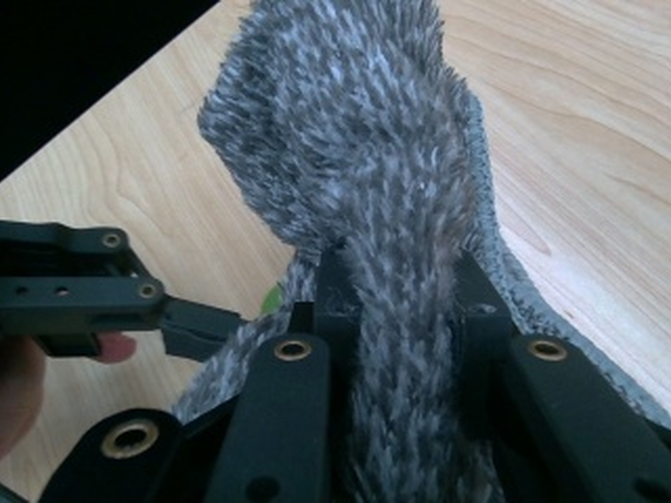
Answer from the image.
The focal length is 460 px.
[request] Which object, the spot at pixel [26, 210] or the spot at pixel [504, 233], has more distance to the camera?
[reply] spot at pixel [26, 210]
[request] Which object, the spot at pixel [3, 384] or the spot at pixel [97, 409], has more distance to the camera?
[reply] spot at pixel [97, 409]
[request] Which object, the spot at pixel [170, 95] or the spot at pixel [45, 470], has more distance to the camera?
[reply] spot at pixel [170, 95]
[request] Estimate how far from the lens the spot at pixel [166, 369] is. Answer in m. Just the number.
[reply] 0.249
